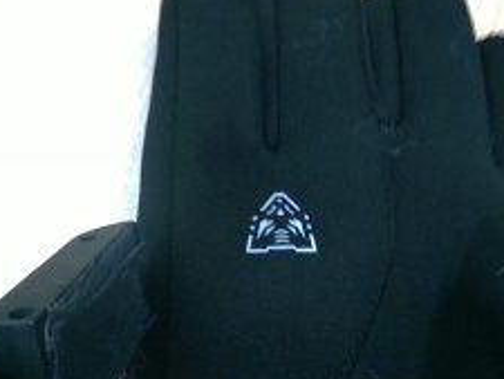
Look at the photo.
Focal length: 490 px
For a two-finger grasp, how wide is the small pale logo? [mm] -> roughly 14 mm
Tell me the distance between the small pale logo seen at (278, 229) and the dark fabric seen at (348, 131). [mm] -> roughly 35 mm
